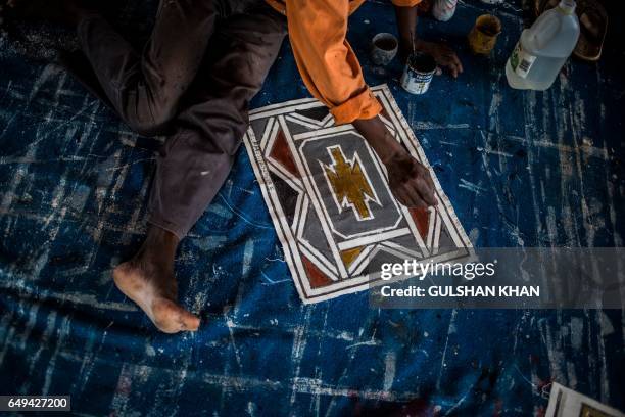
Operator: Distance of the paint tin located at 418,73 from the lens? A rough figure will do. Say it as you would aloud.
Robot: one hundred fifty-three centimetres
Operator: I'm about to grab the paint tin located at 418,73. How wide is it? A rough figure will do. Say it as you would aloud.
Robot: seven centimetres
